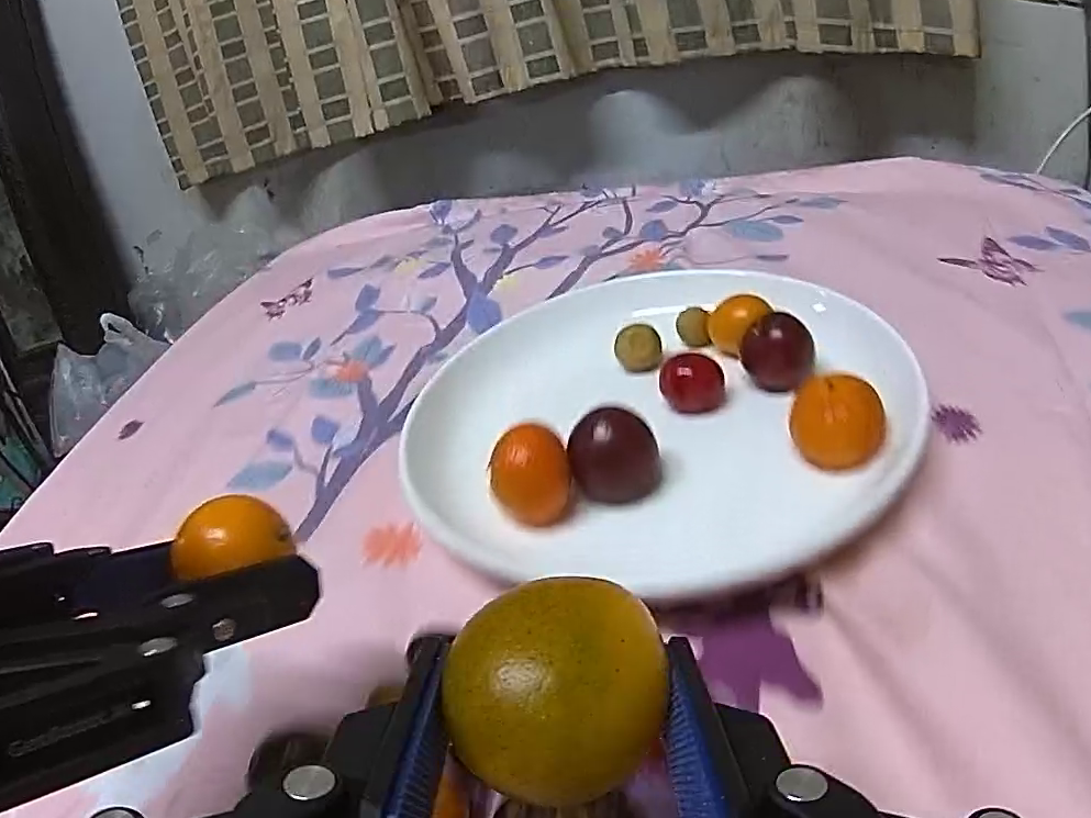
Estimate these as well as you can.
Vertical direction in the photo, the big orange at <556, 681> to the white plate at <739, 513>: up.
Which way the white plate at <739, 513> moves to reach the big orange at <556, 681>, left or right in the image: left.
To reach the big orange at <556, 681>, the orange-yellow fruit at <226, 533> would have to move horizontally in the image, toward the right.
